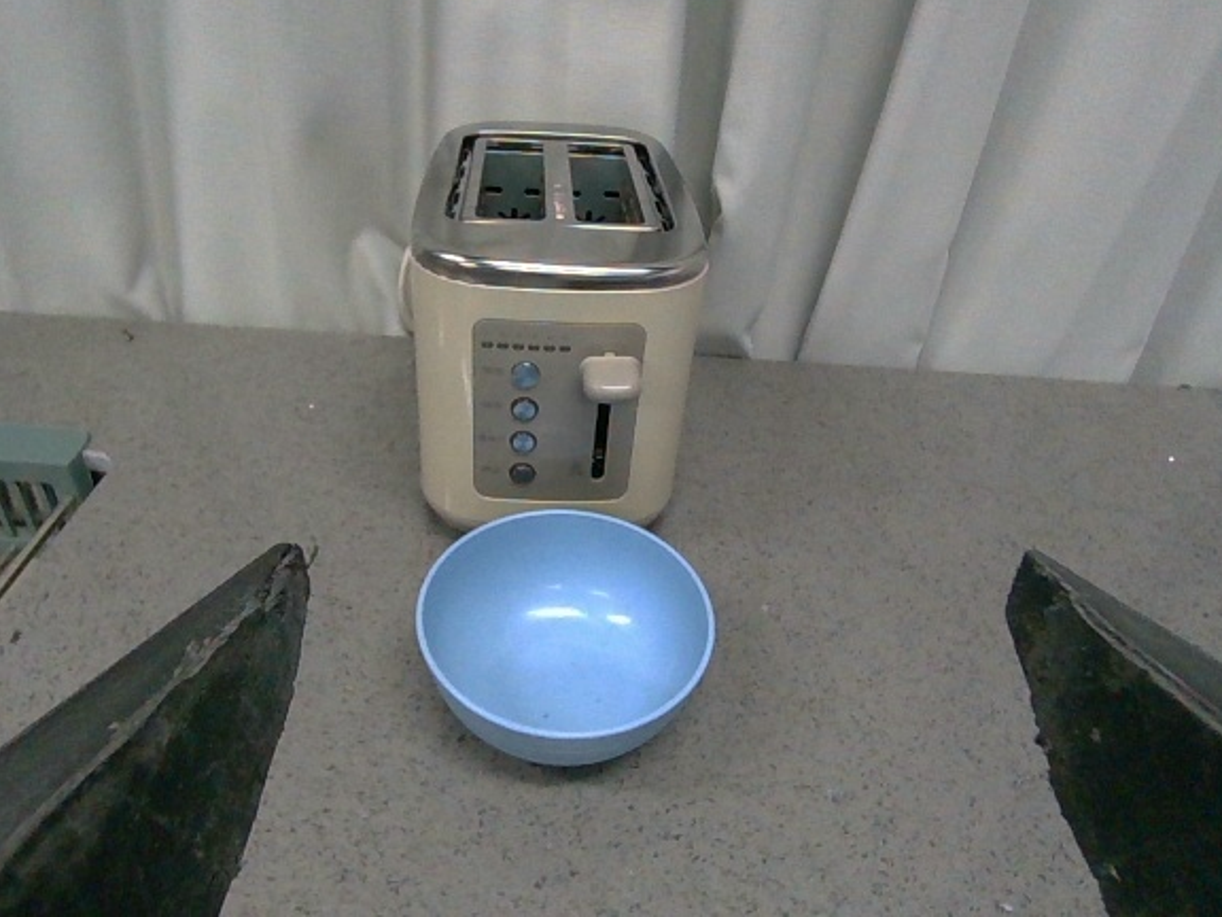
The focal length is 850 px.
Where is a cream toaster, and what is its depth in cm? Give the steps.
Pixel: (556, 264)
Opposite edges: (412, 325), (696, 325)
Apparent span = 696 − 412 = 284 px
Real span ≈ 14.5 cm
Depth = focal length × real span / apparent span = 850 × 14.5 / 284 = 43.4 cm
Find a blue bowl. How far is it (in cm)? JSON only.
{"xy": [565, 625], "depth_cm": 44.5}
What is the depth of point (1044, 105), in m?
0.589
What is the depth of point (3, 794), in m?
0.062
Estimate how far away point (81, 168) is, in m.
0.645
